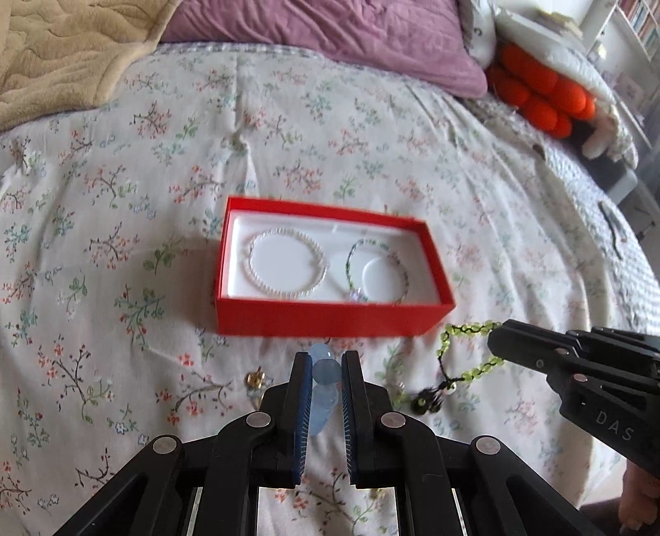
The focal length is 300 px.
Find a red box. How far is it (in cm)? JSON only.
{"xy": [251, 317], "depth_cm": 19.8}
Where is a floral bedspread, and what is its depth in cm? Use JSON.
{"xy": [113, 354], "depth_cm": 18.1}
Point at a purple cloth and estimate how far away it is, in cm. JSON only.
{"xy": [416, 38], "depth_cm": 53.6}
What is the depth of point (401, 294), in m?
0.246
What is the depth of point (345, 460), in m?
0.195
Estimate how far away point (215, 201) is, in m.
0.278
